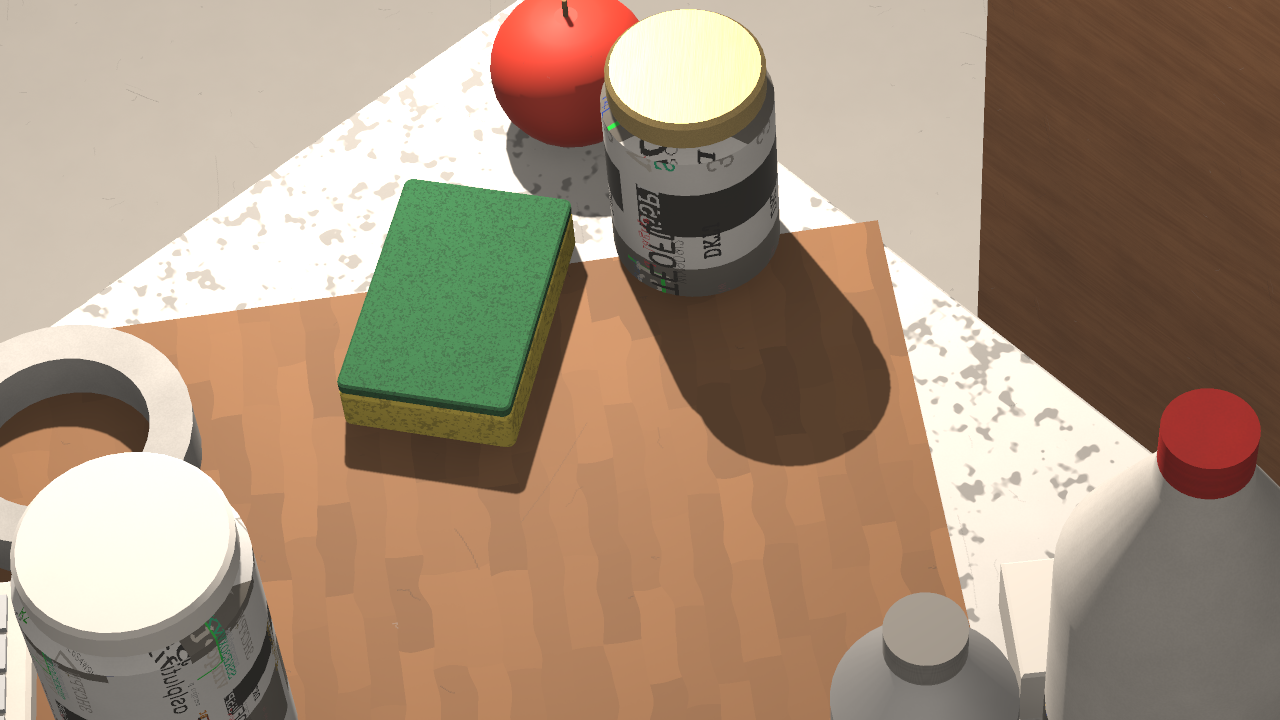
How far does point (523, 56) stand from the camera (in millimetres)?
1471

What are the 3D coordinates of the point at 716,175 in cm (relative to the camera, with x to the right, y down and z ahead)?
(3.1, -7.5, 139.1)

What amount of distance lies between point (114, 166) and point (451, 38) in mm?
269

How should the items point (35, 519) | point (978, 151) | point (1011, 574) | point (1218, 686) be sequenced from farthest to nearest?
point (978, 151), point (1011, 574), point (35, 519), point (1218, 686)

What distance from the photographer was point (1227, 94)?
1779 millimetres

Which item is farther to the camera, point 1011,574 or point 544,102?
point 544,102

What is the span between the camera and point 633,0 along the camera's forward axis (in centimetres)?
256.2

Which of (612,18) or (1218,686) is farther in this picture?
(612,18)

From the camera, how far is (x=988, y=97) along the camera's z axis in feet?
6.462

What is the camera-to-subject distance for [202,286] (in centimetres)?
148.0

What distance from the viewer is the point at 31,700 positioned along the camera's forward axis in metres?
1.343

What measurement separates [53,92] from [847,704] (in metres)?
1.467

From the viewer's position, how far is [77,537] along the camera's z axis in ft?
4.021

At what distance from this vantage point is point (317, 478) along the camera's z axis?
1.414 m

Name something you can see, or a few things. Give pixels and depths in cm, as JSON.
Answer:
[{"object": "jar", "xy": [145, 597], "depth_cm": 120.8}]

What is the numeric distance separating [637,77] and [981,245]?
72.7 cm

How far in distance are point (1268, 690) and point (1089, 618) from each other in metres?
0.061

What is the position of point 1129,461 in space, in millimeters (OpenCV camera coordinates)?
(201, 42, 1395)
